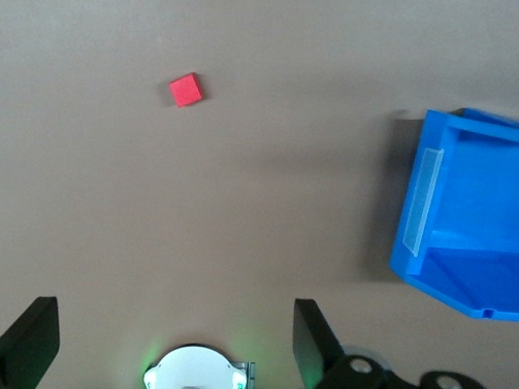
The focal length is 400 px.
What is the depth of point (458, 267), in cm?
58.7
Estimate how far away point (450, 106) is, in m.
0.555
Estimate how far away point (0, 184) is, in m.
0.630
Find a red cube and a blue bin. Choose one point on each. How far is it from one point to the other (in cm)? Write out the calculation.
Red cube: at (186, 92), depth ≈ 53.5 cm
Blue bin: at (461, 246), depth ≈ 61.9 cm
Gap in the image plane ≈ 48.1 cm
Depth gap = 61.9 − 53.5 = 8.4 cm
Straight-line distance = √(gap in the image plane² + depth gap²) = √(48.1² + 8.4²) = 48.8 cm
